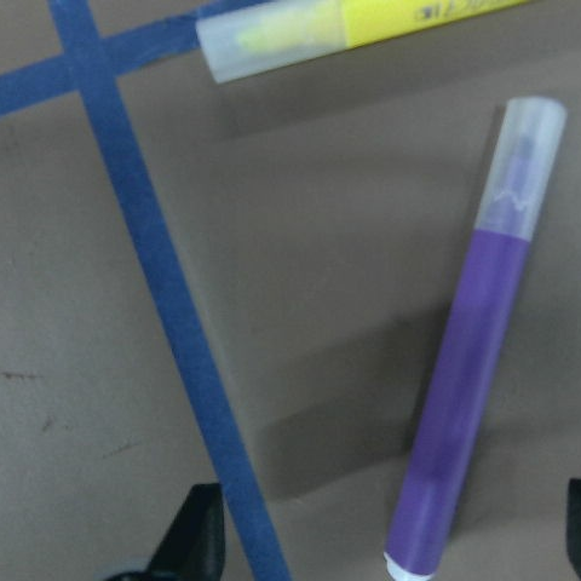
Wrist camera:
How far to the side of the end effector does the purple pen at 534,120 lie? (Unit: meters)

right 0.037 meters

